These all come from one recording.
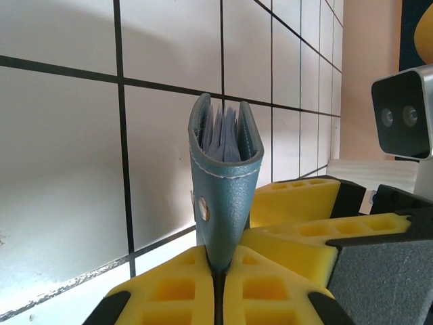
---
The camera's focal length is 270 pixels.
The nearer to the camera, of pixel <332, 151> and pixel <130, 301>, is pixel <130, 301>.
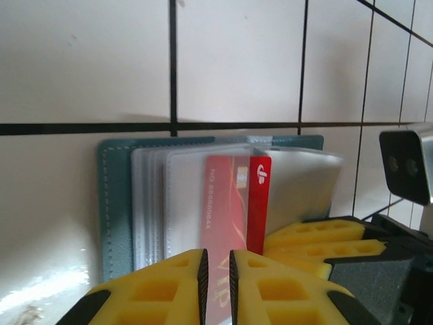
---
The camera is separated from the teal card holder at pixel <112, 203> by 10.8cm.
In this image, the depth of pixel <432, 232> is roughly 16.0cm.
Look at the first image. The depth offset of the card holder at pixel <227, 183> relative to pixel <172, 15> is -10.8cm.
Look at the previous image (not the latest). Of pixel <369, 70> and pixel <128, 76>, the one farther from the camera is pixel <369, 70>.
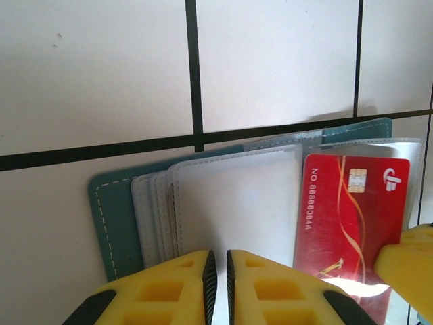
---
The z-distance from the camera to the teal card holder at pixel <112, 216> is 8.3cm.
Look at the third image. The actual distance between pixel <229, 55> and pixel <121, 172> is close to 5.7cm.
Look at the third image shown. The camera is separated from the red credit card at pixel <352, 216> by 12.0cm.
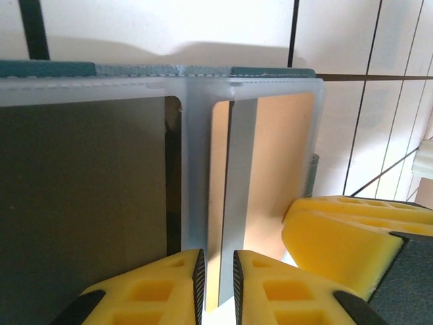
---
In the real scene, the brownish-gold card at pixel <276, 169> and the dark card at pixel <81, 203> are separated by 7.3cm, point to point.
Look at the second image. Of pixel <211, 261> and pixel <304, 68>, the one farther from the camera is pixel <304, 68>.
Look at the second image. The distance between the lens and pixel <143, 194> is 11.1cm.
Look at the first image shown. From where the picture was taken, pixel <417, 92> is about 12.4cm away.
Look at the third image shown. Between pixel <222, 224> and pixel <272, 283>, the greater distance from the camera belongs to pixel <222, 224>.
